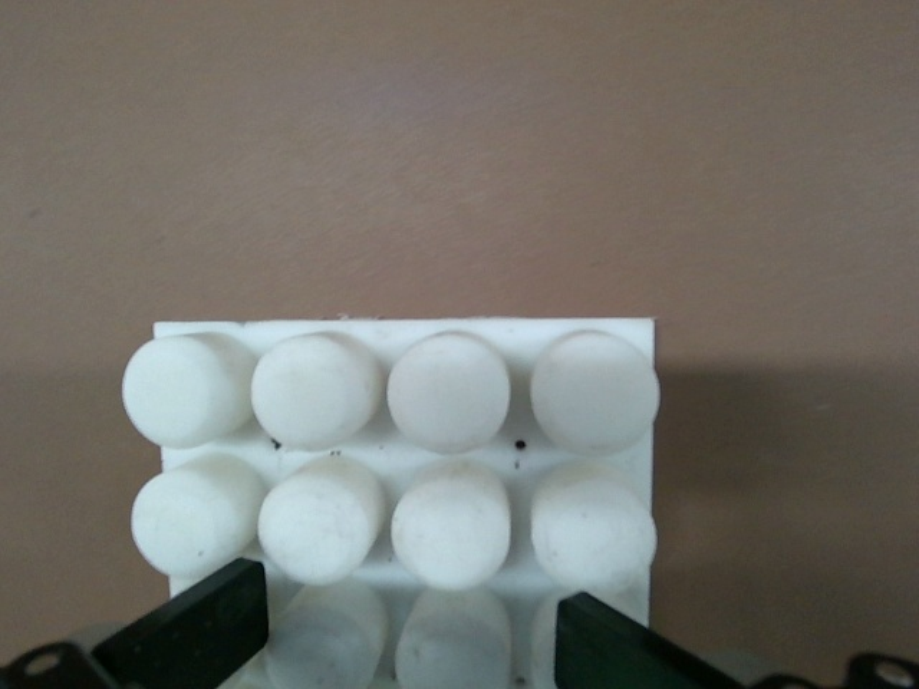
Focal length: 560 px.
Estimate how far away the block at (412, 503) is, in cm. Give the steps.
Physical span: about 11.7 cm
Edge pixels: (135, 503), (649, 503)
Span in the image = 649 - 135 = 514 px
Depth = focal length * physical span / span in the image = 560 * 11.7 / 514 = 12.7 cm
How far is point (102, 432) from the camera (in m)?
0.157
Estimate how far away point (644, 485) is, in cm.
13.3
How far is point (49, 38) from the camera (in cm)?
15.2
